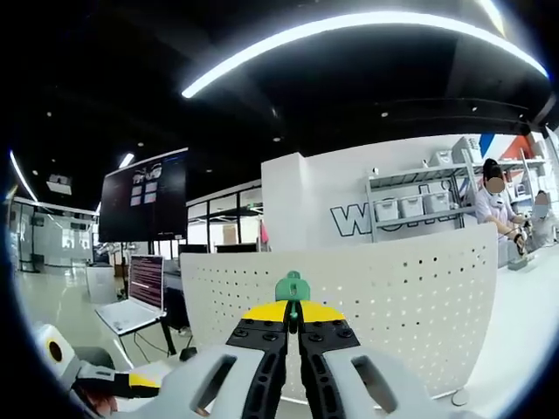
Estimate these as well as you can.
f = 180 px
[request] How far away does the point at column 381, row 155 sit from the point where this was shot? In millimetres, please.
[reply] Roughly 2532 mm.
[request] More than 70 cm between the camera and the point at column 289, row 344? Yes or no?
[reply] No
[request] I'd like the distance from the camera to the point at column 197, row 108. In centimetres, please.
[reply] I'd say 194.9 cm.
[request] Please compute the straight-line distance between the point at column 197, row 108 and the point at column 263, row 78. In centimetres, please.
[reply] Approximately 95.5 cm.
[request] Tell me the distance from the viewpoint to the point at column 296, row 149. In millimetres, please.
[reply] Approximately 3056 mm.
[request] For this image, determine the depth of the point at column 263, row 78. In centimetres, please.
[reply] It's roughly 174.2 cm from the lens.
